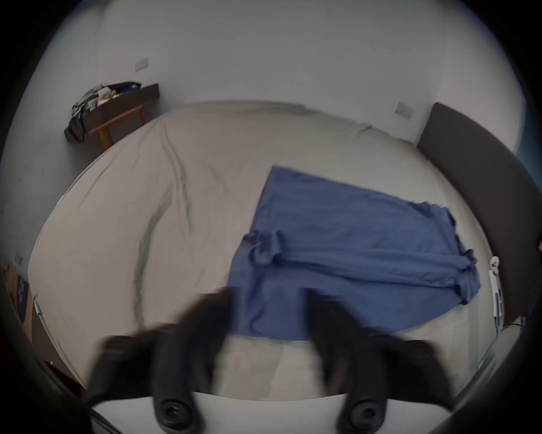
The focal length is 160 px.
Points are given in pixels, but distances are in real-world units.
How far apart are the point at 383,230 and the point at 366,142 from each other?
0.57 m

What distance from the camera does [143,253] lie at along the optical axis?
201 millimetres

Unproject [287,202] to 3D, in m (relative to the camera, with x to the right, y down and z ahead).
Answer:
(0.031, -0.029, 0.302)

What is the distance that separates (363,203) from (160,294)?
416mm

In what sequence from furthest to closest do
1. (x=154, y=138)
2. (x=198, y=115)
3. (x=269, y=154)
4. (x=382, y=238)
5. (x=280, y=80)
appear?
(x=280, y=80) > (x=198, y=115) > (x=154, y=138) > (x=269, y=154) > (x=382, y=238)

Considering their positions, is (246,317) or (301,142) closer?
(246,317)

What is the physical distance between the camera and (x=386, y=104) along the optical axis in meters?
0.80

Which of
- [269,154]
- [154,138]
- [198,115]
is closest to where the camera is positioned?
[269,154]

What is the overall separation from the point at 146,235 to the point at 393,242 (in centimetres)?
46.5

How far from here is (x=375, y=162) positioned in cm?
49.1

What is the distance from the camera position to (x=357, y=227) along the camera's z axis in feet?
0.92

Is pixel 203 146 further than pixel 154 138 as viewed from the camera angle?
No

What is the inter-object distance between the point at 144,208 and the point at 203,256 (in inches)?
7.13

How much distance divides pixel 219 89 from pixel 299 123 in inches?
30.03

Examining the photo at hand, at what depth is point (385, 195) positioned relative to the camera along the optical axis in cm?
36.1

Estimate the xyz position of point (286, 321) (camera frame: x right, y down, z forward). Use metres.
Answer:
(0.018, 0.123, 0.165)

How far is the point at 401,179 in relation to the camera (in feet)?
1.46

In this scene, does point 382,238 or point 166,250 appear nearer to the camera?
point 166,250

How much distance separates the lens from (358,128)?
2.632ft

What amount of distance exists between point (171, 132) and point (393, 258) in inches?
32.62

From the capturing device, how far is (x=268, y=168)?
374 mm

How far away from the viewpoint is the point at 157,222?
243 mm

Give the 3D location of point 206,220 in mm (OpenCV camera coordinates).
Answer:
(-110, 4, 258)
